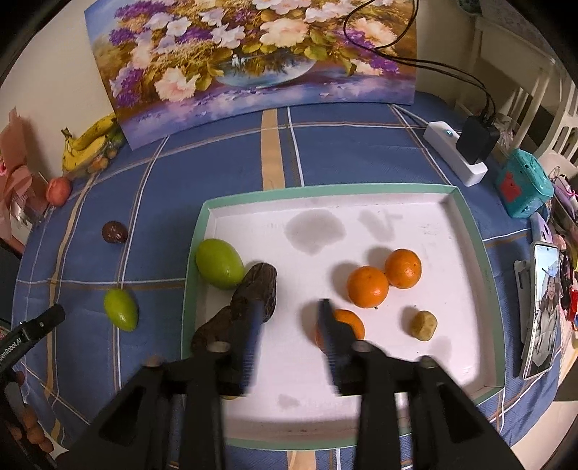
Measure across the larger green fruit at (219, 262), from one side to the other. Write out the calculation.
Physical span ≈ 3.8 cm
Edges: (203, 279), (234, 248)
Span in the image = √((234 − 203)² + (279 − 248)²) = 44 px
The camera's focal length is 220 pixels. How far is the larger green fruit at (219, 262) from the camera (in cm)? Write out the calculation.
Depth = focal length × physical span ÷ span in the image = 220 × 3.8 ÷ 44 = 19.0 cm
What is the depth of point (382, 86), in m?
0.292
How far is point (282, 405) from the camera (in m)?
0.152
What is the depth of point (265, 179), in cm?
25.1
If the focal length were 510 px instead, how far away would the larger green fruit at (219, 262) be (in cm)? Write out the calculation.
Depth = focal length × physical span ÷ span in the image = 510 × 3.8 ÷ 44 = 44.0 cm
